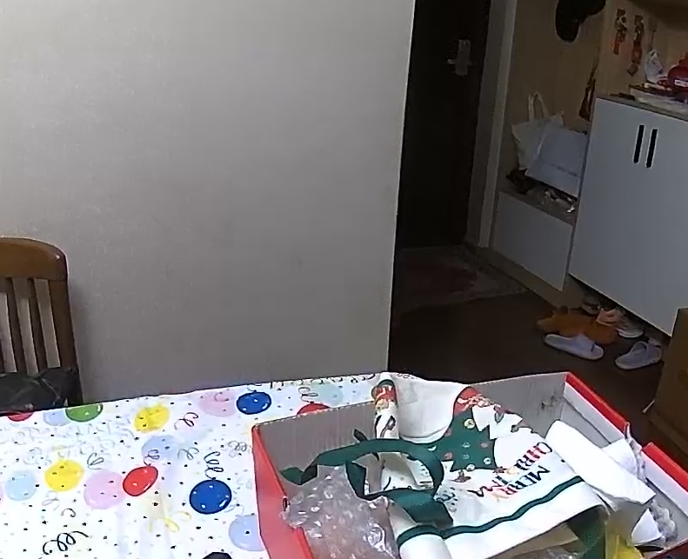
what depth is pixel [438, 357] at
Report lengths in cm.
238.8 cm
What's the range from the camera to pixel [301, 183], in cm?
139.4 cm
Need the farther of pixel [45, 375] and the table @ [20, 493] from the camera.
pixel [45, 375]
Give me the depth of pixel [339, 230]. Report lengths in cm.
146.7 cm
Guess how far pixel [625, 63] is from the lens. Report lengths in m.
2.470 m
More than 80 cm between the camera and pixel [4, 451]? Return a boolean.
false
